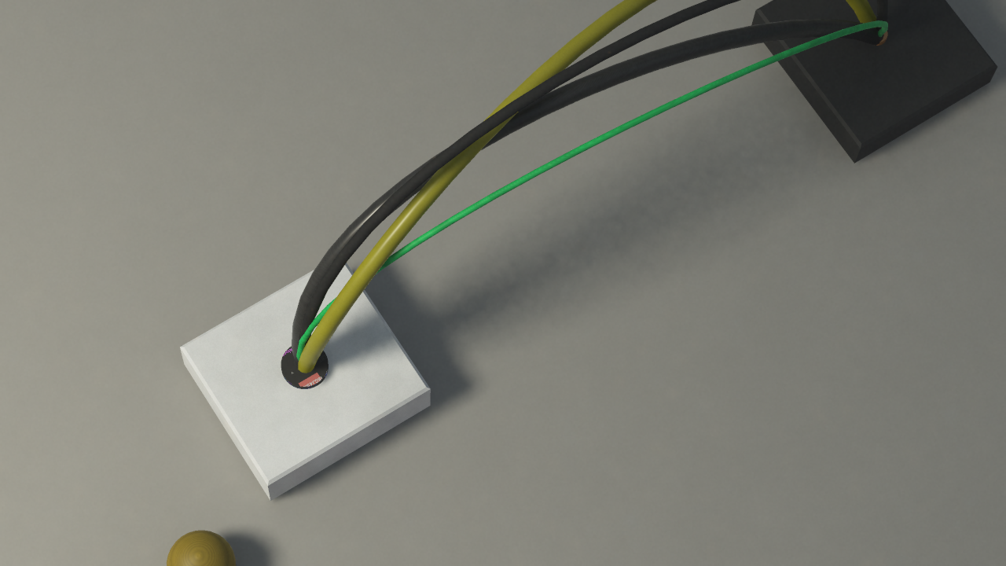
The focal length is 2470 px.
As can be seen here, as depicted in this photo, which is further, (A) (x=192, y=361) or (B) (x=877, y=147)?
(B) (x=877, y=147)

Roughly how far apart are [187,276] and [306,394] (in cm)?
13.0

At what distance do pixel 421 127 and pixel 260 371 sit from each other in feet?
0.710

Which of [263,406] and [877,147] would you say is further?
[877,147]

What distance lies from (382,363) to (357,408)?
1.32 inches

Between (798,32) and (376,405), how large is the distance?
356mm

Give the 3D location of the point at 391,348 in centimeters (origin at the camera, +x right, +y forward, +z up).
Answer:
(-7.1, 156.7, -4.2)

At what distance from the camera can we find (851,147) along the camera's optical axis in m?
1.654

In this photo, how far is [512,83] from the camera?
167.9 cm

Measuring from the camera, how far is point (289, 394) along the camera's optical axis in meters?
1.553

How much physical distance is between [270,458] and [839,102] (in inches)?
17.74

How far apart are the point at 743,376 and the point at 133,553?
40.8cm

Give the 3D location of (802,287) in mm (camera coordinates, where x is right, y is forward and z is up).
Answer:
(198, 1632, -3)

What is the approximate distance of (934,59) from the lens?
1.666 meters

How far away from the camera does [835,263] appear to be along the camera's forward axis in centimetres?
163.9

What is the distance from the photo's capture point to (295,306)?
157.5cm

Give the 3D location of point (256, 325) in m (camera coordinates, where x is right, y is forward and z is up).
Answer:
(-0.157, 1.569, -0.027)

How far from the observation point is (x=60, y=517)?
1.557 m

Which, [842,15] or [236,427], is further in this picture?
[842,15]

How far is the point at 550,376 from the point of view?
63.11 inches

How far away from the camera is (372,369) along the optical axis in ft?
5.123
